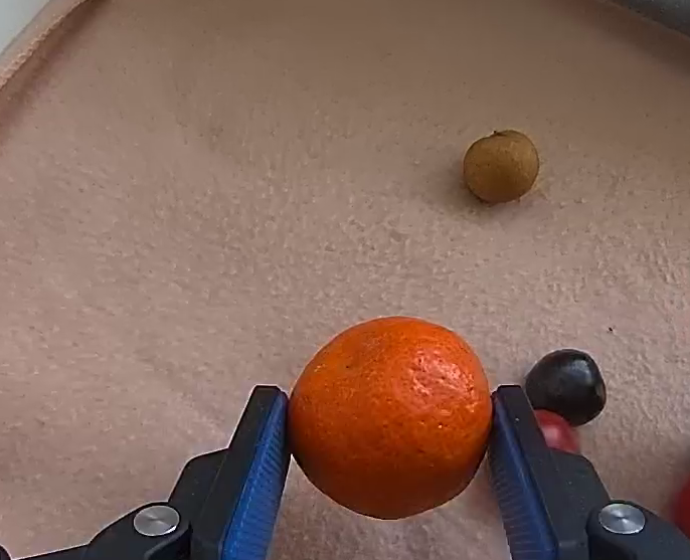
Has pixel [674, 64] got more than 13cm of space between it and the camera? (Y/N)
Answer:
Y.
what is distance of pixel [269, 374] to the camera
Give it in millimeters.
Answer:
Maybe 167mm.
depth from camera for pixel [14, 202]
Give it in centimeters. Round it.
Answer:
I'd estimate 17cm.
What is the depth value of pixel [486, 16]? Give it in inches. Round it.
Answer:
Estimated at 10in.
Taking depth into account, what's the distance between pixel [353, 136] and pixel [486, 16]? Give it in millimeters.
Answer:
Around 105mm.
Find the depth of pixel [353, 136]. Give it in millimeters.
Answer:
214mm, roughly.
